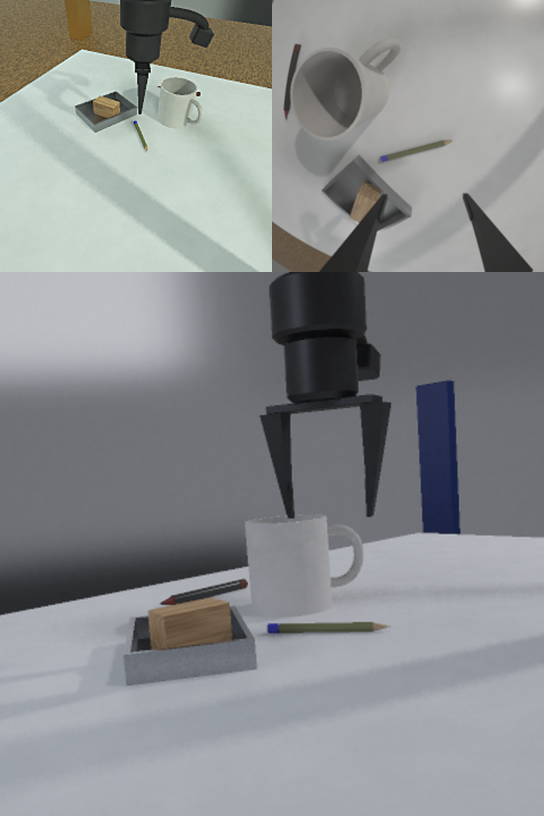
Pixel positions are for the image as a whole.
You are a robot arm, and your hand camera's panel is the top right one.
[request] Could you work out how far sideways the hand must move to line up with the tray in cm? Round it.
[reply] 11cm to the left
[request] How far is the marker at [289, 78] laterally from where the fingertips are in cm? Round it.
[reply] 20cm to the left
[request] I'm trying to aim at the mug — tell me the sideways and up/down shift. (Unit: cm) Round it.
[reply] 11cm to the left, 9cm up
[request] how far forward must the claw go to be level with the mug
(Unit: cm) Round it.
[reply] 9cm
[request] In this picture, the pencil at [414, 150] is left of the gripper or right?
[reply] left
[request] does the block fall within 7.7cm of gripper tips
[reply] no
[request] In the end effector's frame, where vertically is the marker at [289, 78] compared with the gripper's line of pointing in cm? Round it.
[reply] 12cm up
